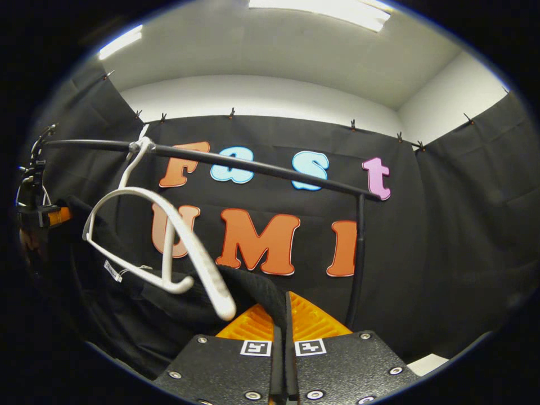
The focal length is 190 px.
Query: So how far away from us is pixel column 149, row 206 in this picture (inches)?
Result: 39.3
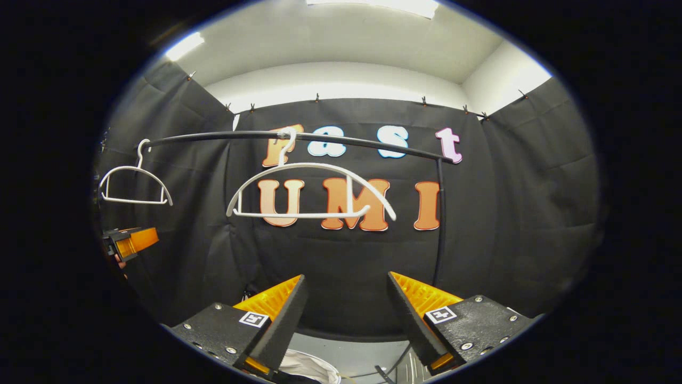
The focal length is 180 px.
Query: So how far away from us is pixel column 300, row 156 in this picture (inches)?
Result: 43.6
